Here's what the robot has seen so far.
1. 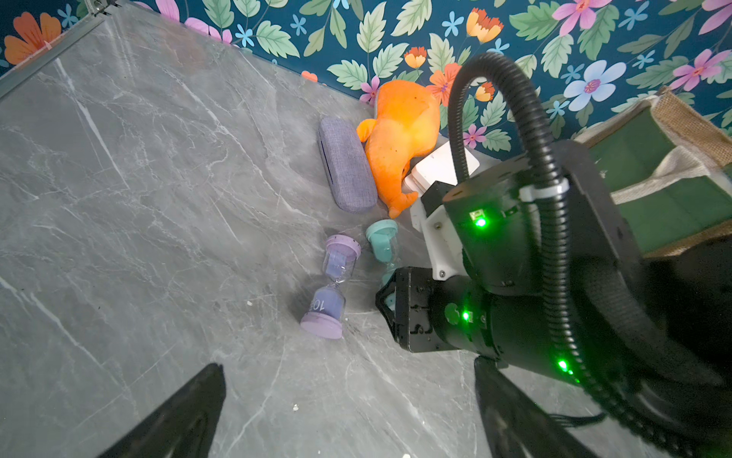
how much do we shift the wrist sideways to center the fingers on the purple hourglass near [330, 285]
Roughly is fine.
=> To be in line with the purple hourglass near [330, 285], the fingertips should slide 3 centimetres left.
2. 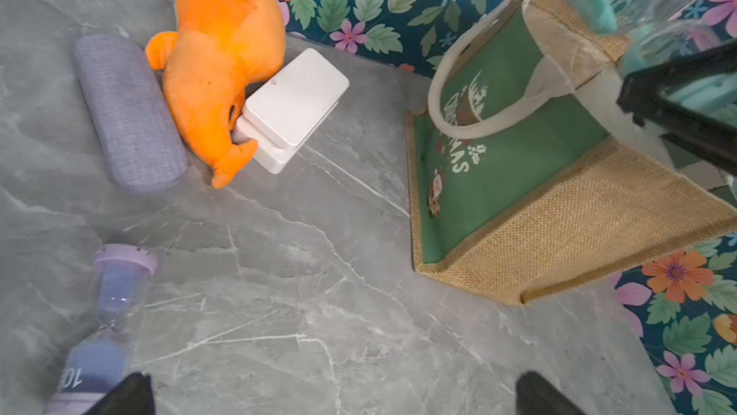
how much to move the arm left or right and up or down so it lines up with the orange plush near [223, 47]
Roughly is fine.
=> Lining up the fingers on the orange plush near [223, 47] means moving them 11 centimetres left and 3 centimetres up.
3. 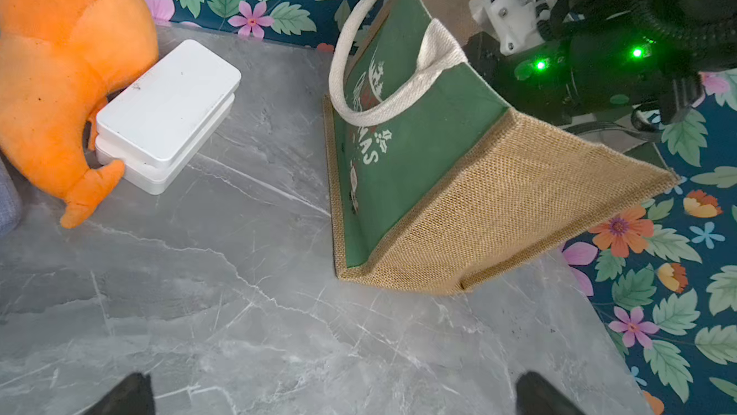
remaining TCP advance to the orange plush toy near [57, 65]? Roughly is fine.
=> Measured along the approach axis, the fingertips are short of the orange plush toy near [57, 65] by 23 centimetres.
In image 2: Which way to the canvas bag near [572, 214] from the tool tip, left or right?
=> To center on the canvas bag near [572, 214], the arm must translate right.
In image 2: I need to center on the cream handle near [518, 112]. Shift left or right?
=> The lateral correction needed for the cream handle near [518, 112] is to the right.
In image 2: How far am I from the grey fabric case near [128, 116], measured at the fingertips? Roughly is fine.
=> Distance from the fingertips to the grey fabric case near [128, 116]: 30 centimetres.
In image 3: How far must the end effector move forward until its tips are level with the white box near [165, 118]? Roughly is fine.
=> The axial distance from the jaws to the white box near [165, 118] is 25 centimetres.
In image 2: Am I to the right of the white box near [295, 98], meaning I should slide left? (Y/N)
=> Y
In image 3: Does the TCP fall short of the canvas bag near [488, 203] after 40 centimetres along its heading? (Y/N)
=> N
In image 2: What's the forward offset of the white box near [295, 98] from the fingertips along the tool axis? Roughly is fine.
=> Along where the gripper points, the separation between its tips and the white box near [295, 98] is 33 centimetres.
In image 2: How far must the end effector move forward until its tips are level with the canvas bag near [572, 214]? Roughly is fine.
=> Along where the gripper points, the separation between its tips and the canvas bag near [572, 214] is 22 centimetres.
